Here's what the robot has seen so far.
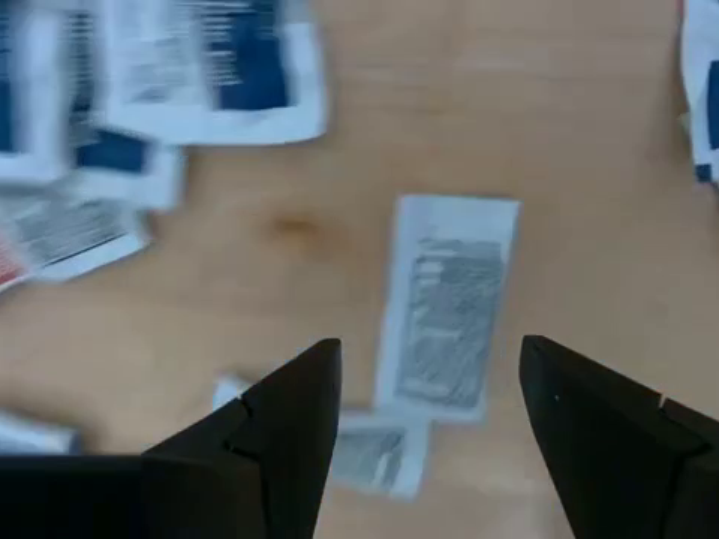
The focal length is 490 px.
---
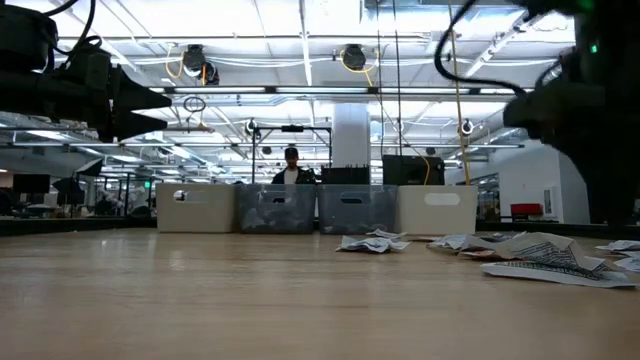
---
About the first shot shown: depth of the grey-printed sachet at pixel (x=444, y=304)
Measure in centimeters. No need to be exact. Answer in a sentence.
Relative to the camera, the grey-printed sachet at pixel (x=444, y=304) sits at a depth of 12 cm.
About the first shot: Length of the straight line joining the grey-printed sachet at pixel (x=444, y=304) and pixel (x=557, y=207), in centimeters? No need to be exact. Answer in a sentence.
The 3D distance between the grey-printed sachet at pixel (x=444, y=304) and pixel (x=557, y=207) comes to 4 cm.
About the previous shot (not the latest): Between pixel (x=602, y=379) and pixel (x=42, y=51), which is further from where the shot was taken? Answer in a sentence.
Of pixel (x=42, y=51) and pixel (x=602, y=379), the camera is farther from pixel (x=42, y=51).
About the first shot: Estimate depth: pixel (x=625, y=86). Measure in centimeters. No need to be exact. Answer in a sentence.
Pixel (x=625, y=86) is at a depth of 10 cm.
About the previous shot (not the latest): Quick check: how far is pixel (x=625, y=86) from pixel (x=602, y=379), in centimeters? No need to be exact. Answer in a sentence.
As the crow flies, pixel (x=625, y=86) to pixel (x=602, y=379) is 7 cm.
